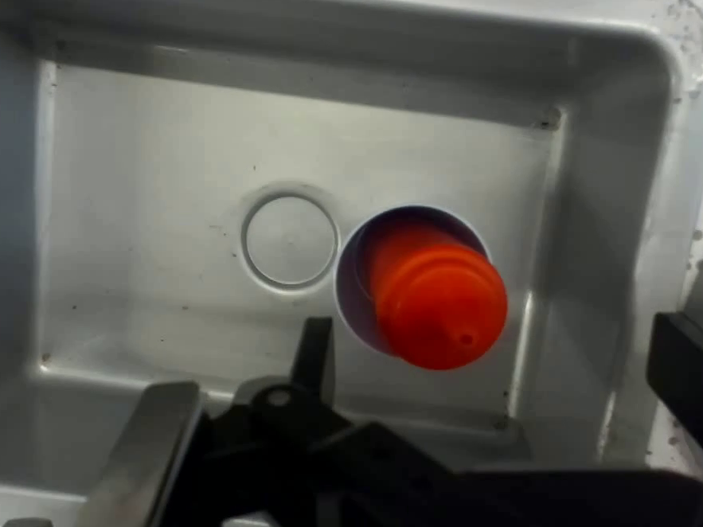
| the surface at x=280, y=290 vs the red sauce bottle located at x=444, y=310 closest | The red sauce bottle located at x=444, y=310. |
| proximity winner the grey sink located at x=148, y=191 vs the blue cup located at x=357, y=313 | The blue cup. |
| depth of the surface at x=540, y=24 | 161 millimetres. |
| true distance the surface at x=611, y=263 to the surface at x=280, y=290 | 134 millimetres. |
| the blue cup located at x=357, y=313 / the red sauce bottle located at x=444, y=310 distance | 40 millimetres. |
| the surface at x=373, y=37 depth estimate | 198 millimetres. |
